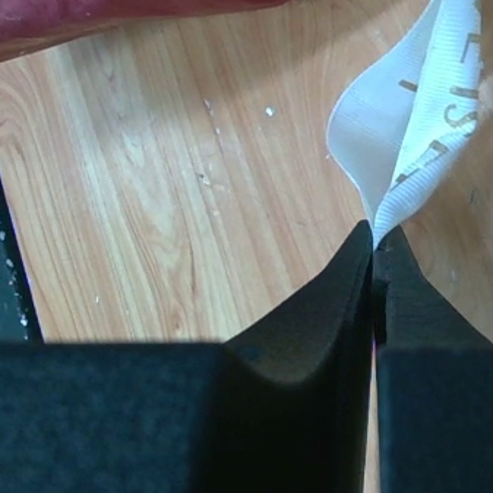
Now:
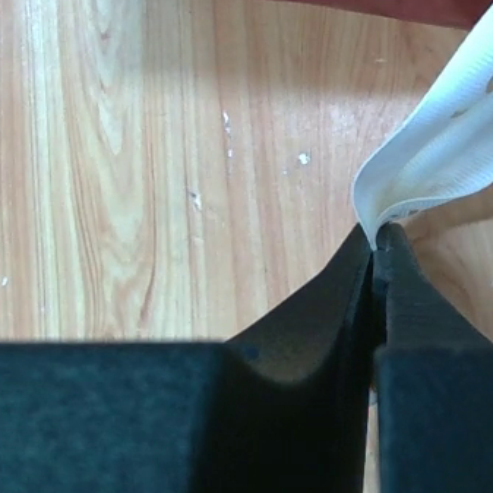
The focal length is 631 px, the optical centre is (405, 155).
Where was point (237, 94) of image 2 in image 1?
[213, 89]
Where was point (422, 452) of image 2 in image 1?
on the gripper
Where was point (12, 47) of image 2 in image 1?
[56, 115]
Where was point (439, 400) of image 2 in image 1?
on the gripper
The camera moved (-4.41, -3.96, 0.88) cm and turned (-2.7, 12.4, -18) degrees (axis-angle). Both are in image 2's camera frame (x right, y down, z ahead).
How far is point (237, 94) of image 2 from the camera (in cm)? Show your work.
Same point in image 1: (213, 89)
Lens distortion: small
With the camera's turn undone = (213, 89) rotated by (2.7, -12.4, 18) degrees = (90, -33)
Parallax in x = 90 − 237 = -147 px
Pixels from centre = 90 − 405 = -315 px
Depth = (focal length × move right − pixels from centre × move ahead) / parallax = (631 × (-4.41) − (-315) × 0.88) / (-147) = (-2782.71 − (-277.2)) / (-147) = -2505.51 / (-147) = 17.0 cm
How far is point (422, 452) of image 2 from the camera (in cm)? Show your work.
Same point in image 1: it moves with the camera, so can't triangulate
Depth by eye ≈ 3.0 cm
